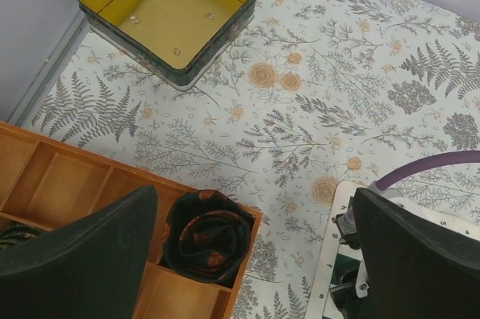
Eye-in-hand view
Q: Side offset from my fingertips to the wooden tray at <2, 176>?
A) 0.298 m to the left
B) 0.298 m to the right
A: A) 0.298 m to the left
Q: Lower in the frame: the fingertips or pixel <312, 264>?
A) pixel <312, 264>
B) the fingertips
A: A) pixel <312, 264>
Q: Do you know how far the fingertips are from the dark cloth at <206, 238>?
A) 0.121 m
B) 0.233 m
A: B) 0.233 m
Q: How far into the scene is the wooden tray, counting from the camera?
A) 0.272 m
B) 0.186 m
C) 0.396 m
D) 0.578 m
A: C) 0.396 m
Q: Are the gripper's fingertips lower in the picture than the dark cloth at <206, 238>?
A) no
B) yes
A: A) no
